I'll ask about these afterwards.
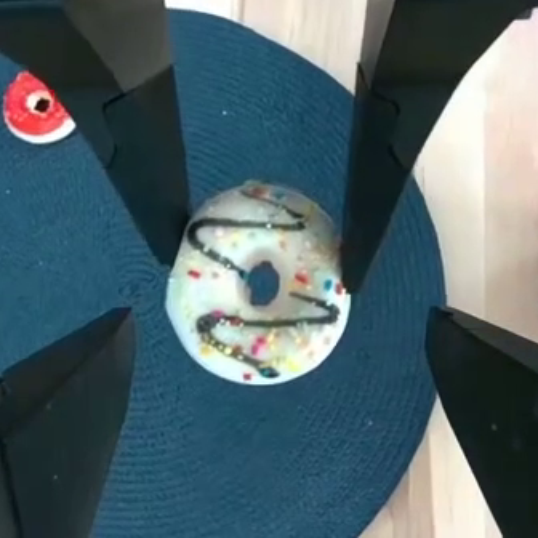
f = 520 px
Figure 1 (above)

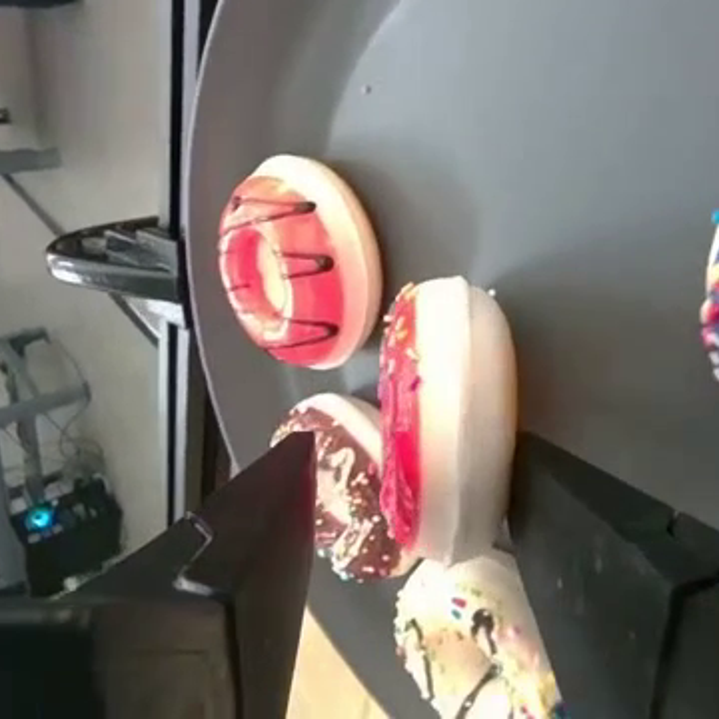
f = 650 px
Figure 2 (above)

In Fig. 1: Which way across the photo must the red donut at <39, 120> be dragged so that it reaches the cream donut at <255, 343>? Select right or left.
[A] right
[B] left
A
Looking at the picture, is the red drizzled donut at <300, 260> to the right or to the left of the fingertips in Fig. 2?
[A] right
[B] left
B
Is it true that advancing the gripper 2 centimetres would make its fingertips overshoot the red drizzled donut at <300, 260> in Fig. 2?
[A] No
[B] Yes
A
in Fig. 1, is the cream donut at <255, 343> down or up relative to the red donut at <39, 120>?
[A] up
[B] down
B
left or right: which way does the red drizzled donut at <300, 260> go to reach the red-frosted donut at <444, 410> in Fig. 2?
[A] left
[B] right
B
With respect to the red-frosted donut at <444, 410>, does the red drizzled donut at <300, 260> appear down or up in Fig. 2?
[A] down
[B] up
B
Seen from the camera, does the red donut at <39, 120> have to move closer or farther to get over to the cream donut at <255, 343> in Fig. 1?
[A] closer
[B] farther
A
